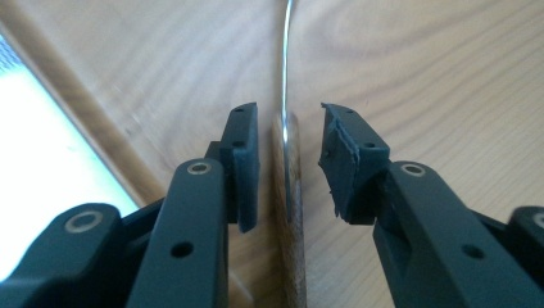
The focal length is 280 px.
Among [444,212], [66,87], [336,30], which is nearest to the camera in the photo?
[444,212]

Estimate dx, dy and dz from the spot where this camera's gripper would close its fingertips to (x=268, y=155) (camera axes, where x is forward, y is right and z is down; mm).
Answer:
(6, -6, 5)

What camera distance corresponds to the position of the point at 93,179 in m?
0.110

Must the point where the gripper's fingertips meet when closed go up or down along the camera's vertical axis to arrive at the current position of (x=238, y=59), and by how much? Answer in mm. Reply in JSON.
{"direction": "up", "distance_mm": 35}

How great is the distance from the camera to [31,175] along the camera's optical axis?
106mm

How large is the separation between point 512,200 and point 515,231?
10.7 cm

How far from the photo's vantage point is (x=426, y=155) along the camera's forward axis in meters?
0.133

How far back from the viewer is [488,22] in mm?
138

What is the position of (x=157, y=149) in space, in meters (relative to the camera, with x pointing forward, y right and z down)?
(0.110, -0.046, -0.002)

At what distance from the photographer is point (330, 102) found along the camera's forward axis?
12.3 centimetres

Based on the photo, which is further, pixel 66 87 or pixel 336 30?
pixel 336 30

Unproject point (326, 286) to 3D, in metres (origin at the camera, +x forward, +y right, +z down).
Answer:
(0.124, 0.024, 0.059)

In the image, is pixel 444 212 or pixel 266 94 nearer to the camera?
pixel 444 212

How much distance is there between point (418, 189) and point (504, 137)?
0.112 metres

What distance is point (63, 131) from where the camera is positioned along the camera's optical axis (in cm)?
10.8

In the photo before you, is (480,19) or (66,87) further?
(480,19)

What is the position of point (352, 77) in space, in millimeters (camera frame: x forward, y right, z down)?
(125, 36, -35)

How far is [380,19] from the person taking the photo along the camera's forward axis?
0.418 feet

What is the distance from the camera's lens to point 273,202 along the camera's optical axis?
0.119 m

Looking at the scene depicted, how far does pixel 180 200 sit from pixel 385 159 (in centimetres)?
5.4

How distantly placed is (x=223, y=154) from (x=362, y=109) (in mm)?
76

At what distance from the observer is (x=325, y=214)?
12.3 centimetres

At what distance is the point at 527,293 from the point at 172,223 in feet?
0.210

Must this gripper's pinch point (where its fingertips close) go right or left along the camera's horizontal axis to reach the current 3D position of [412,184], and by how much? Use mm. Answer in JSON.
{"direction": "right", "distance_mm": 31}

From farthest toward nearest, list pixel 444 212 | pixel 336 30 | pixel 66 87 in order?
pixel 336 30, pixel 66 87, pixel 444 212

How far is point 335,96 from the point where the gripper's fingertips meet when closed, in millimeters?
35

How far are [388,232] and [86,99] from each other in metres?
0.113
